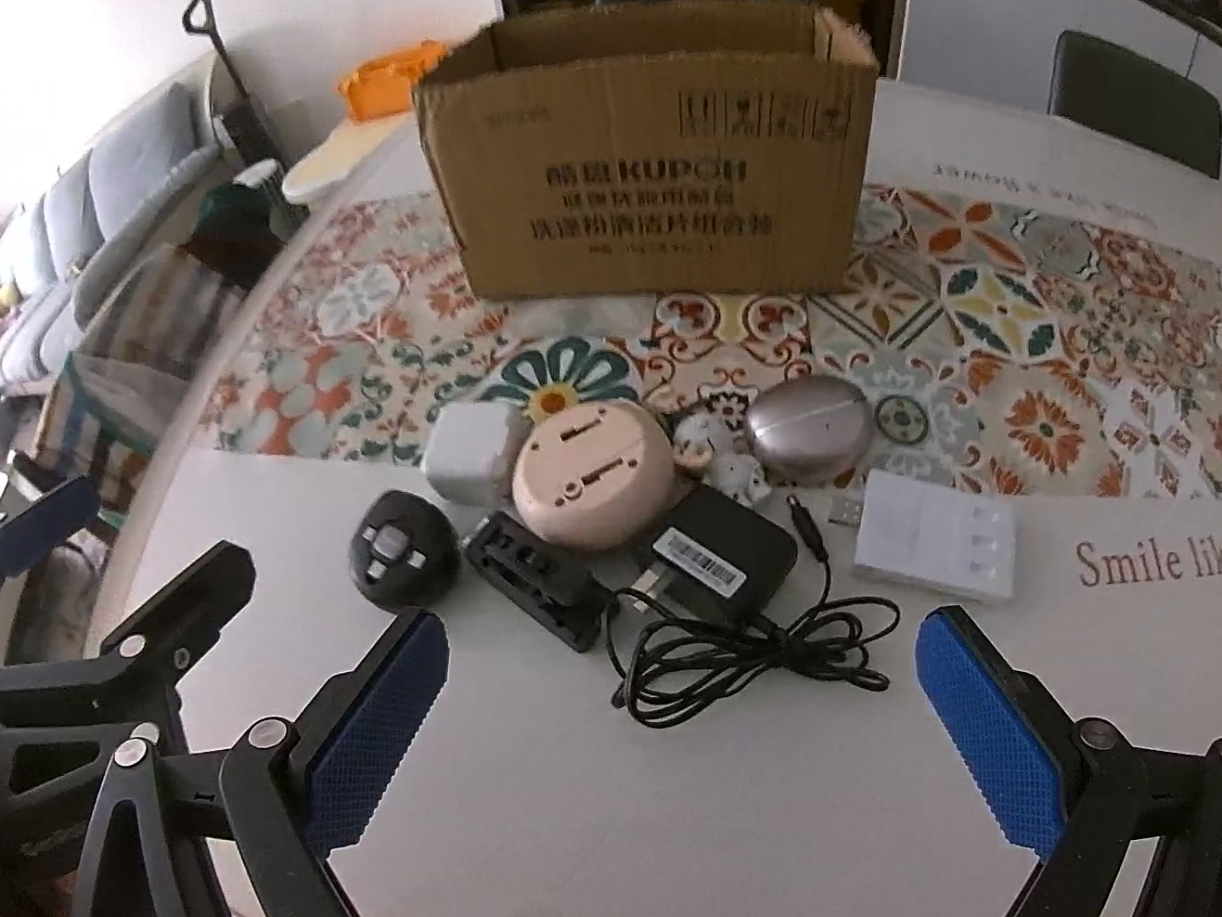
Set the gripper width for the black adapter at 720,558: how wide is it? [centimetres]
5.4 centimetres.
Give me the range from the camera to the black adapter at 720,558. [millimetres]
212 millimetres.
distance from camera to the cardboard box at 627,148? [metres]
0.253 metres.
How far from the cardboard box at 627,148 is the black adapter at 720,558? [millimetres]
198 millimetres.
